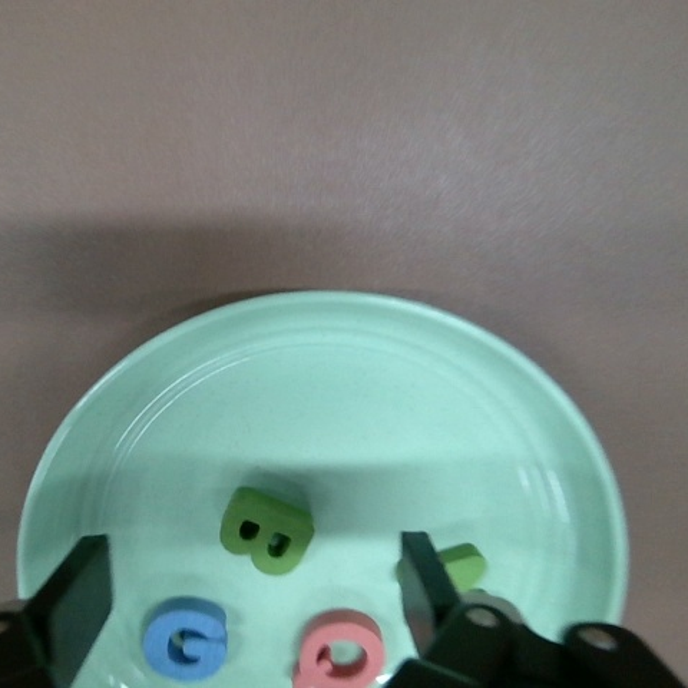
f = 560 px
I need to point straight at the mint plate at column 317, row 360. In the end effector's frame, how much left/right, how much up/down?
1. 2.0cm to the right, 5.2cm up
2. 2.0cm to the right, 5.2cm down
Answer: 1
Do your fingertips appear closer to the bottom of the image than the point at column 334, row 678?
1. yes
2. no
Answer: 2
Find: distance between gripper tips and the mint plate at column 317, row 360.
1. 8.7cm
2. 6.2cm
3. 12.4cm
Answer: 2
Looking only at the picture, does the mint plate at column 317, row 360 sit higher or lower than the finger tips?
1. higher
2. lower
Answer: 1
